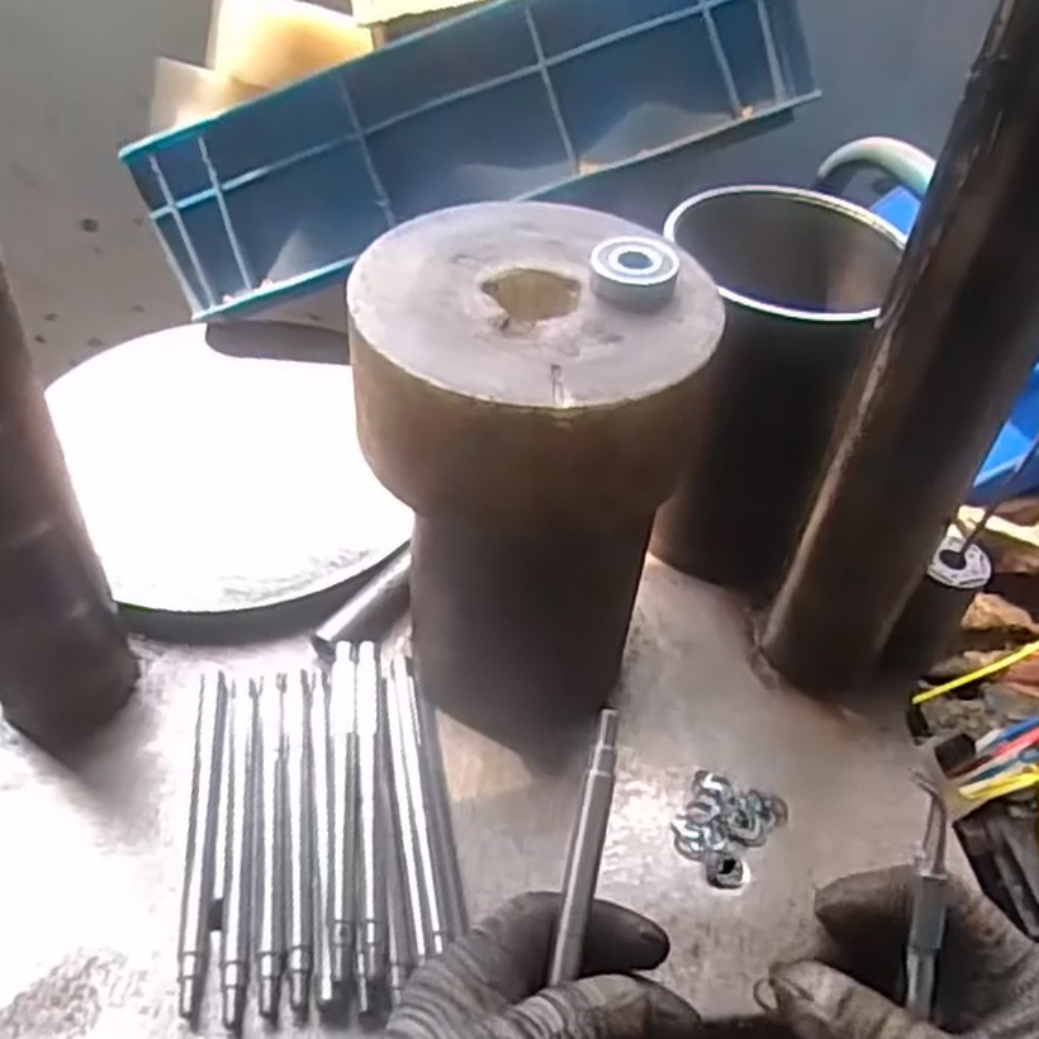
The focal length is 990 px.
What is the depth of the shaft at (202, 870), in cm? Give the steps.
Endpoints: (213, 673), (188, 1024)
Real size ≈ 16.0 cm
Size in the image = √((213 - 188)² + (1024 - 673)²) = 352 px
Distance = focal length · real size / size in the image = 990 · 16.0 / 352 = 45.0 cm
